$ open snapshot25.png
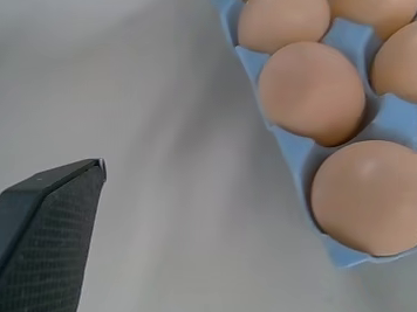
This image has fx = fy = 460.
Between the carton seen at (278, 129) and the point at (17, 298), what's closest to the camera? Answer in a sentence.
The point at (17, 298) is closer.

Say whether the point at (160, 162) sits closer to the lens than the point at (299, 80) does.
no

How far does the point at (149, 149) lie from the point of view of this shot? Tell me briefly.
Roughly 21.3 cm.

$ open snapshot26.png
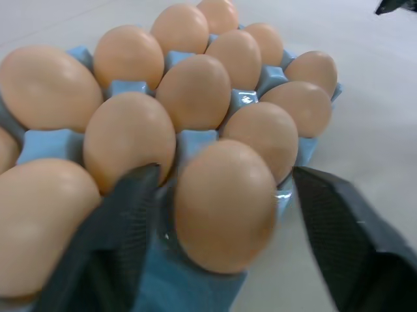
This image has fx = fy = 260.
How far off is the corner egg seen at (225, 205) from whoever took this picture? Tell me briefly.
Roughly 8.2 cm from the viewpoint.

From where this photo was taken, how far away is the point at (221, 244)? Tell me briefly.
Estimated at 8.3 cm.

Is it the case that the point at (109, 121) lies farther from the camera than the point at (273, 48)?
no

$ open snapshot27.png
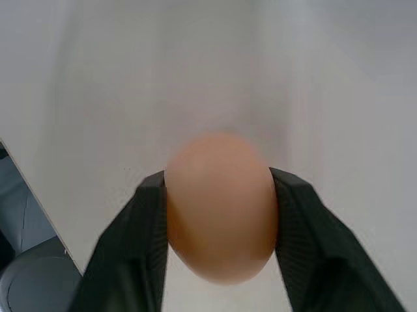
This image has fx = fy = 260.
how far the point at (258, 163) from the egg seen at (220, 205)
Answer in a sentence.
I'd say 2.0 cm.

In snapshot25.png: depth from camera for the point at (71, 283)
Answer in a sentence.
It's 8.5 cm away.

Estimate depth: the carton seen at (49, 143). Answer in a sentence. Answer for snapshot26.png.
That's 10.7 cm.

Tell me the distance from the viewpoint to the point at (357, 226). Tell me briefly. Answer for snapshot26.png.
Roughly 6.3 cm.

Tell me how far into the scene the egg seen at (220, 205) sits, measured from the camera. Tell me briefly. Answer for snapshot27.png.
Looks like 7.6 cm.

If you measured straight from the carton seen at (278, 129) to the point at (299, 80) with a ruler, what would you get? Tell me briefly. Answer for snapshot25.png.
Close to 1.9 cm.

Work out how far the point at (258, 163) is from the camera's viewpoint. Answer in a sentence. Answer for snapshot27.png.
The depth is 8.5 cm.

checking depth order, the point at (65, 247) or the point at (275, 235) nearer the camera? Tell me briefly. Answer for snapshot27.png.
Should be the point at (275, 235).

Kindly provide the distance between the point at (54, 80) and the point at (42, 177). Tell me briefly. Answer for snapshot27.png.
~5.1 cm

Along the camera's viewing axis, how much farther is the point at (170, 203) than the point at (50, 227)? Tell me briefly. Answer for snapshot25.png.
Around 11.9 cm deeper.

